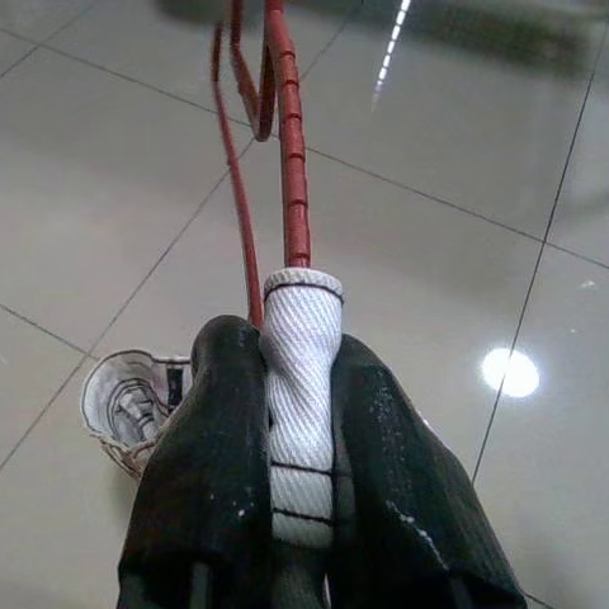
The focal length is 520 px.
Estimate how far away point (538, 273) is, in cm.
86.7
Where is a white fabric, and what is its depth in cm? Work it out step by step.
Position in the image: (300, 336)
Edges: (291, 542), (303, 269)
Apparent size = √((303 − 291)² + (542 − 269)²) = 273 px
True size ≈ 3.8 cm
Distance from the camera = focal length × true size ÷ apparent size = 520 × 3.8 ÷ 273 = 7.2 cm
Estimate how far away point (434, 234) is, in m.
0.900
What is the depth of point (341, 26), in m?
1.153
